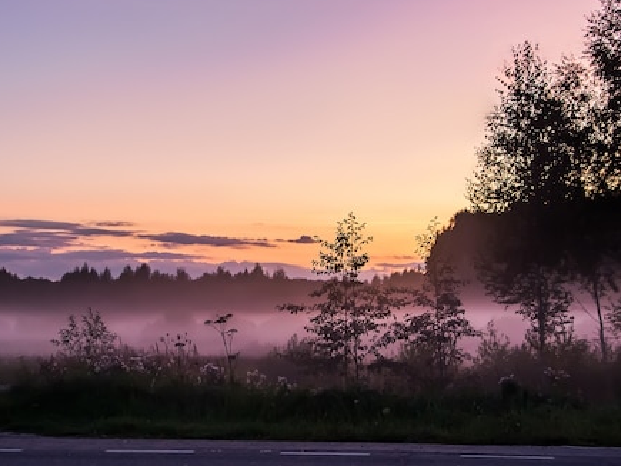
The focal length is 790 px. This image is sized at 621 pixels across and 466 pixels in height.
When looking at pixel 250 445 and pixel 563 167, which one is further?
pixel 563 167

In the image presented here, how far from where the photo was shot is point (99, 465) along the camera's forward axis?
10030mm

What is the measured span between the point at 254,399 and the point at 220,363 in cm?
566

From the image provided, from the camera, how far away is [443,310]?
21.6 m

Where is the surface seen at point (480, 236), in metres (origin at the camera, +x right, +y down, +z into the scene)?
(5.65, 0.12, 26.69)

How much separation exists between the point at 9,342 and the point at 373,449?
59.8 metres

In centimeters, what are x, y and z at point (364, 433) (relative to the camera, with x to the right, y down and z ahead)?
(91, 339, 1333)

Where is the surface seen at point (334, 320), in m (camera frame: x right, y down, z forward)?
(0.61, 2.24, 20.13)

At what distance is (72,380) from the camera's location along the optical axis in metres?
16.4

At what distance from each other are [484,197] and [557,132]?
2765 mm

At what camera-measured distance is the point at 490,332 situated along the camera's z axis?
26.2 metres

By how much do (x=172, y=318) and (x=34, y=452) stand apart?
2411 inches

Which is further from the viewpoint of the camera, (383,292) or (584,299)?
(584,299)

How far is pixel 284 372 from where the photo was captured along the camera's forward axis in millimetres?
30908

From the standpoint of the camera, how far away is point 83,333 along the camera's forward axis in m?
22.1

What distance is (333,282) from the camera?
794 inches

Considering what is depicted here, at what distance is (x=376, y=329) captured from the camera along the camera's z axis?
20.2 metres

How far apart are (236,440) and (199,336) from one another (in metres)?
34.8

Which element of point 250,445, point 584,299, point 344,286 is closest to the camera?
point 250,445

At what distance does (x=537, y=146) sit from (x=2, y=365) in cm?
2929

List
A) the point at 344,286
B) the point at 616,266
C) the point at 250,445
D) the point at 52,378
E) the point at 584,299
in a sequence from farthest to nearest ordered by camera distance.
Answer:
the point at 584,299, the point at 616,266, the point at 344,286, the point at 52,378, the point at 250,445

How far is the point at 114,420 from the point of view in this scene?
46.4ft

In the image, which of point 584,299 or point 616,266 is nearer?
point 616,266
